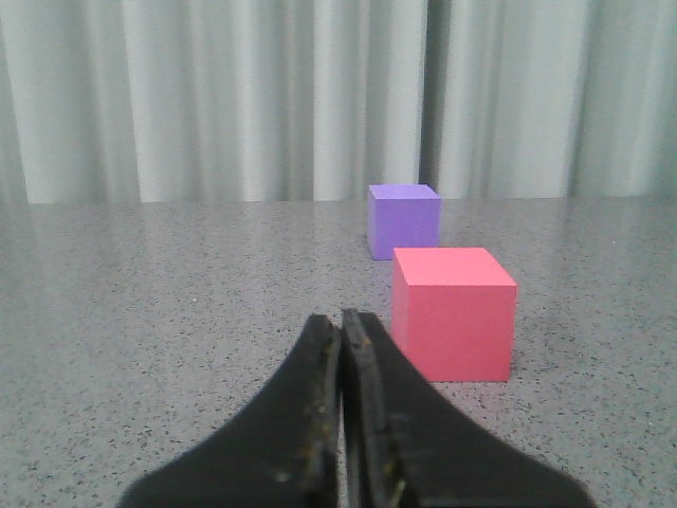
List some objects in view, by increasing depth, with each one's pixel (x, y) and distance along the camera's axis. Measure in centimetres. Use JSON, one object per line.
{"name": "red cube", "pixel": [454, 308], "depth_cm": 28.7}
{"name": "purple cube", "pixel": [399, 215], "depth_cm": 48.0}

